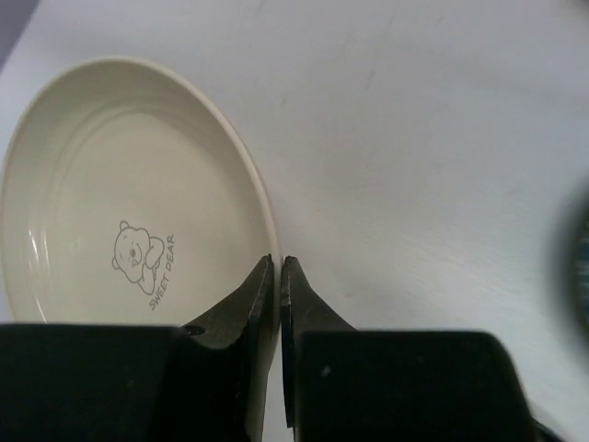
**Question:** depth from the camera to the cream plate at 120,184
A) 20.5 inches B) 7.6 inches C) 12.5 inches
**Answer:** B

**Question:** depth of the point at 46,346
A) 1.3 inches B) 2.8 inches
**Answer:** A

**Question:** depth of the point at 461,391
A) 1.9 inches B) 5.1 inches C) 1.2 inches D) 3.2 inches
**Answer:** C

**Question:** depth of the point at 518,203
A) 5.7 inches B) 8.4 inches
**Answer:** B

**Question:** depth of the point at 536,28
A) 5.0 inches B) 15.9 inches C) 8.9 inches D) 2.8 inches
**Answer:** C

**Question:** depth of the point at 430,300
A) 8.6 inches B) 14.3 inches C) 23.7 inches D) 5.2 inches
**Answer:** A

